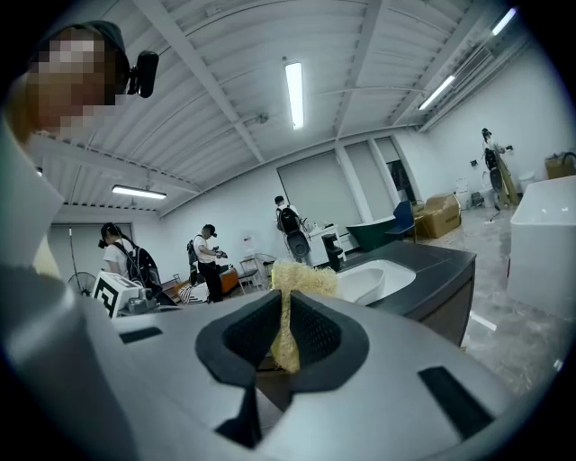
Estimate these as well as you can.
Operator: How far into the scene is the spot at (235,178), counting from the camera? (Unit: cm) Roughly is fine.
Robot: Looks like 330 cm.
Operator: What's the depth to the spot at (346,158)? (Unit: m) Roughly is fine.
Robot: Close to 3.01 m.
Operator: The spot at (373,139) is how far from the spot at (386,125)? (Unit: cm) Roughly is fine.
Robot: ~56 cm
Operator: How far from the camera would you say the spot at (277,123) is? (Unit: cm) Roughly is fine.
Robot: Estimated at 214 cm.
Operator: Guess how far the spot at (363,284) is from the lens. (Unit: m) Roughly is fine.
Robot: Close to 0.52 m.
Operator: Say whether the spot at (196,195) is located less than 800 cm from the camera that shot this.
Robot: yes
